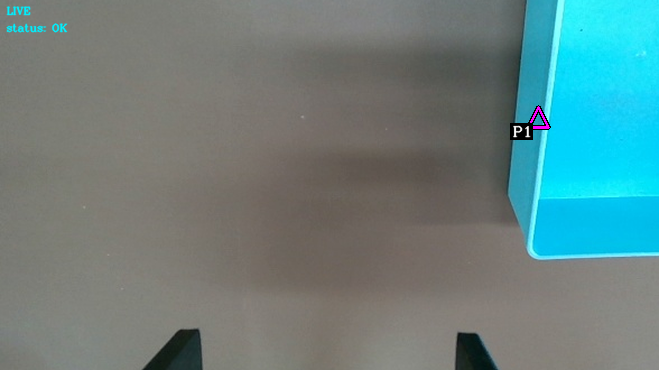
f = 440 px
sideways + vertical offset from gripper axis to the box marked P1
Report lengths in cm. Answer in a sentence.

Lining the jaws up with the box marked P1 requires a translation of 15.8cm to the right and 9.3cm up.

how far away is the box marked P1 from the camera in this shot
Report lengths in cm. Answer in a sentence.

Seen from the camera, the box marked P1 lies at a depth of 35.4cm.

